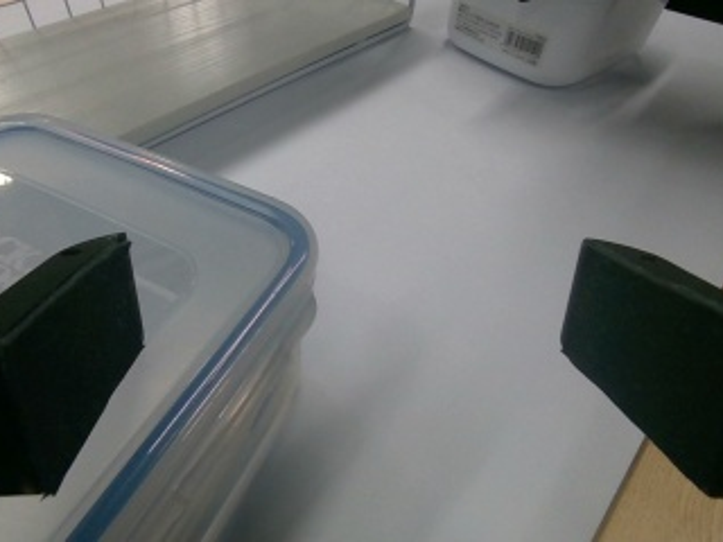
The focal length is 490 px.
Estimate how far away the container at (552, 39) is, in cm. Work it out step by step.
Physical span: about 12.6 cm
Opposite edges: (453, 42), (642, 42)
Span in the image = 642 - 453 = 189 px
Depth = focal length * physical span / span in the image = 490 * 12.6 / 189 = 32.7 cm
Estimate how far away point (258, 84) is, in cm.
29.1
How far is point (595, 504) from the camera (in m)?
0.147
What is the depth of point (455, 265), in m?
0.213
